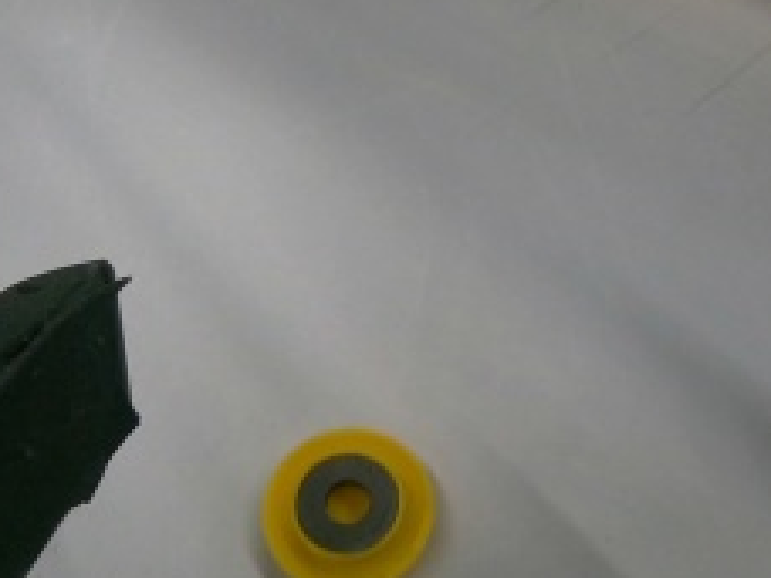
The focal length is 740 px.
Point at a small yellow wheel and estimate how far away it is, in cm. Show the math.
Position in the image: (349, 505)
Endpoints: (265, 513), (434, 513)
Apparent span = 434 - 265 = 169 px
Actual span ≈ 3.0 cm
Depth = focal length * actual span / apparent span = 740 * 3.0 / 169 = 13.1 cm
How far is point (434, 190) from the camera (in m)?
0.183
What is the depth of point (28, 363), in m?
0.071
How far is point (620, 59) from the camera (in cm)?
21.4
